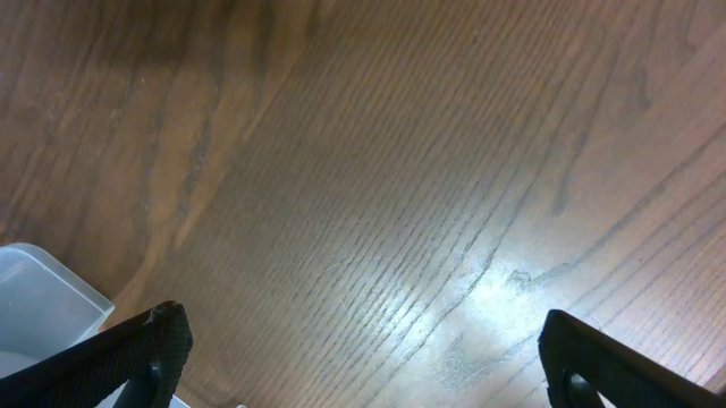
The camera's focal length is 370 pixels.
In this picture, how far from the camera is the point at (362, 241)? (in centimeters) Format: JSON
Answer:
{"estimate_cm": 22.6}
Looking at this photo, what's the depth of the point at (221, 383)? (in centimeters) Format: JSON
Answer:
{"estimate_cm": 24.6}
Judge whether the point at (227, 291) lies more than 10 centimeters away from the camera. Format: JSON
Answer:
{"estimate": true}
